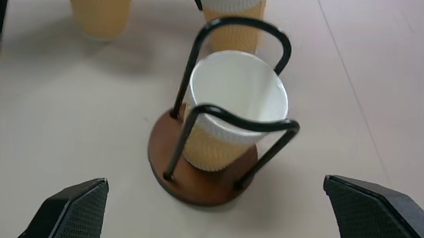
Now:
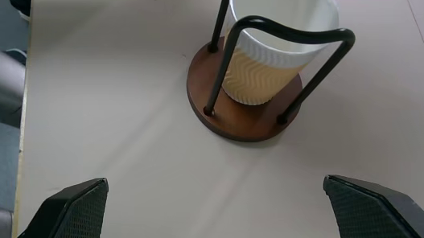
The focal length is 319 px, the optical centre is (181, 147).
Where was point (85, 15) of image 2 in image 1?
[52, 75]
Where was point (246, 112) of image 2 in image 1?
[204, 178]
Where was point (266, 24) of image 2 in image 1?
[222, 114]
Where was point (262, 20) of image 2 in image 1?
[218, 109]
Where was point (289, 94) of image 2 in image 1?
[245, 161]
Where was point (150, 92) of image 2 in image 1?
[112, 153]
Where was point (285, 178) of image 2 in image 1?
out of view
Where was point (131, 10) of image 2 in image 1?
[98, 72]
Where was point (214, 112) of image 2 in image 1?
[173, 177]
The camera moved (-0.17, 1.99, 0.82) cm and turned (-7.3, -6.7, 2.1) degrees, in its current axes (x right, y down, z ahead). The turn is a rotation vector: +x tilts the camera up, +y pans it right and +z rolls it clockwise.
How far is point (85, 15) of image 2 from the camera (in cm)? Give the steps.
Same point in image 1: (52, 75)
Lens distortion: small
Corrected for the turn = (52, 75) rotated by (7.3, 6.7, -2.1) degrees = (87, 39)
Parallax in y = 39 − 15 = 24 px
Pixels from centre = 39 − 147 = -108 px
Depth = (focal length × move down − pixels from centre × move ahead) / parallax = (319 × 1.99 − (-108) × 0.82) / 24 = (634.81 − (-88.56)) / 24 = 723.37 / 24 = 30.1 cm
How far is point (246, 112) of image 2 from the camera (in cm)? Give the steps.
Same point in image 1: (204, 178)
Lens distortion: small
Corrected for the turn = (204, 178) rotated by (7.3, 6.7, -2.1) degrees = (242, 136)
Parallax in y = 136 − 112 = 24 px
Pixels from centre = 136 − 147 = -11 px
Depth = (focal length × move down − pixels from centre × move ahead) / parallax = (319 × 1.99 − (-11) × 0.82) / 24 = (634.81 − (-9.02)) / 24 = 643.83 / 24 = 26.8 cm
